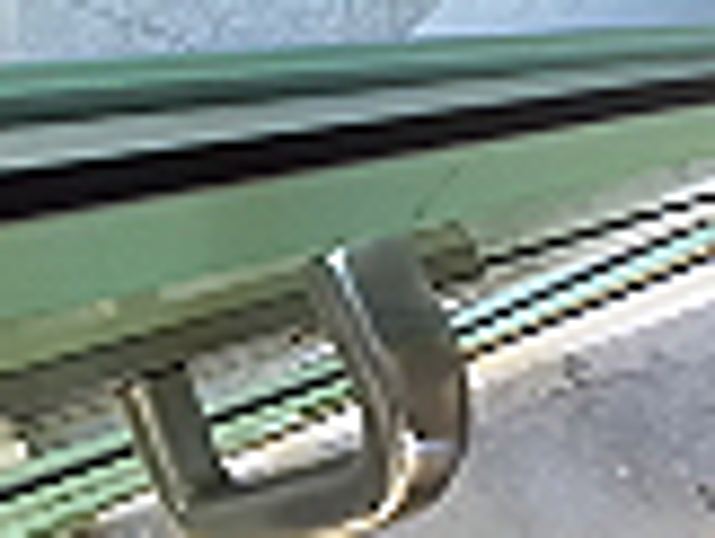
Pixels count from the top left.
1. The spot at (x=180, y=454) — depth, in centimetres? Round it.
23 cm
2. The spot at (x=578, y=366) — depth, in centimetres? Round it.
145 cm
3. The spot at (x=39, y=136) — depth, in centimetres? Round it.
16 cm
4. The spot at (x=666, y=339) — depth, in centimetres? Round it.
130 cm
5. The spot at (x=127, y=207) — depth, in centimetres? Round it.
16 cm
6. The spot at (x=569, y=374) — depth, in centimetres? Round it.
147 cm
